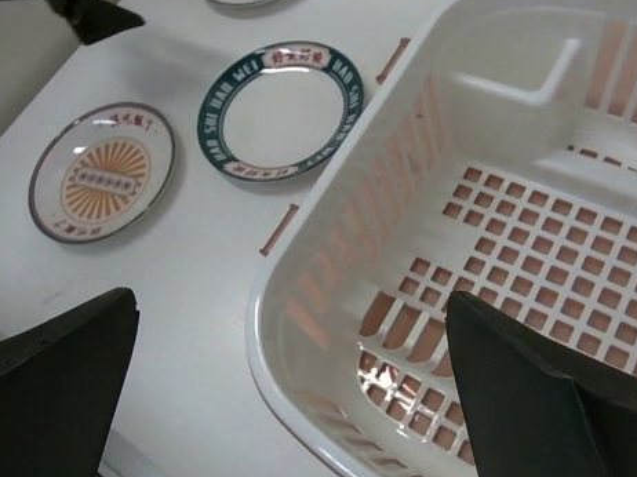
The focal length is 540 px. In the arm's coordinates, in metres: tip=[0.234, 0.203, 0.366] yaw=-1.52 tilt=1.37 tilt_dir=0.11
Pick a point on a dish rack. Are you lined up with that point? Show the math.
Dish rack: pixel (541, 163)
Spot straight below the gripper: (419, 445)
Gap right in the image ~ 0.133 m
Gap up in the image ~ 0.234 m
Image right, in the arm's axes = (cos(yaw), sin(yaw)) = (cos(-1.52), sin(-1.52)) = (0.051, -0.999)
Image up, in the arm's axes = (-sin(yaw), cos(yaw)) = (0.999, 0.051)
Move = gap right * image right + gap up * image up = 0.133 * (0.051, -0.999) + 0.234 * (0.999, 0.051) = (0.241, -0.121) m
New position = tip + move = (0.234, 0.203) + (0.241, -0.121) = (0.475, 0.082) m
Length of the move = sqrt(0.241**2 + (-0.121)**2) = 0.270 m
Lined up (within 0.02 m)? 0.270 >= 0.02, so no
